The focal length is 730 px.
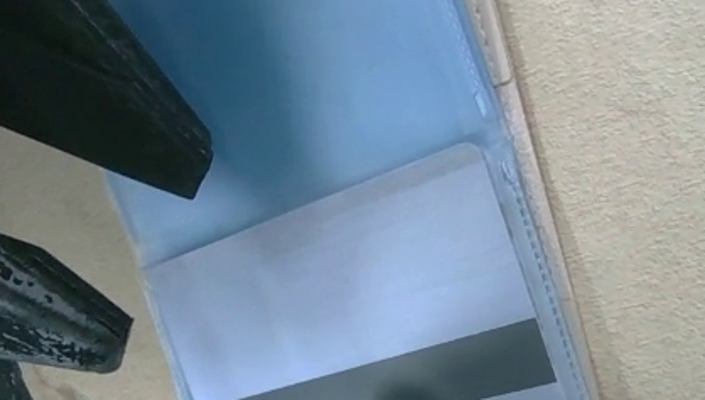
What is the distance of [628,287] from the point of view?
0.136 meters

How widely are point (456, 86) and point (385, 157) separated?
0.065ft

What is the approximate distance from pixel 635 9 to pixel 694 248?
0.145 feet

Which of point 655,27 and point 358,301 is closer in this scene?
point 655,27

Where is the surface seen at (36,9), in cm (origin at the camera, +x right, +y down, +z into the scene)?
(-5.1, -3.1, 12.6)

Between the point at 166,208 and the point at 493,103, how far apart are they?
81 mm

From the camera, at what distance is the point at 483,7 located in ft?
0.461

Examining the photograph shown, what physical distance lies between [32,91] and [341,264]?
67mm

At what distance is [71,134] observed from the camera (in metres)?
0.147

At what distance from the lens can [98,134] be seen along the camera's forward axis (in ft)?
0.477

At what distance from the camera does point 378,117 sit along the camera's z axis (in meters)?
0.150

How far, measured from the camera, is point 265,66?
0.161 metres

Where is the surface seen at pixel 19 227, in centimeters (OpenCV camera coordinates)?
(-9.1, 0.8, 20.7)

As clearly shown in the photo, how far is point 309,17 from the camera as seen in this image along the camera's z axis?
0.155 meters

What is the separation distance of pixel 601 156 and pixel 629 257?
20 mm

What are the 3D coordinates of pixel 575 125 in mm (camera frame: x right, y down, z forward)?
(42, -14, 137)

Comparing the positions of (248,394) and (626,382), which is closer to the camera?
(626,382)

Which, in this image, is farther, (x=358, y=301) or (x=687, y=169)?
(x=358, y=301)

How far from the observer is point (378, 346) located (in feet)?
0.499

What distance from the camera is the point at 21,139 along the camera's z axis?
0.201 meters

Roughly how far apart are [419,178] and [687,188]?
0.050 metres
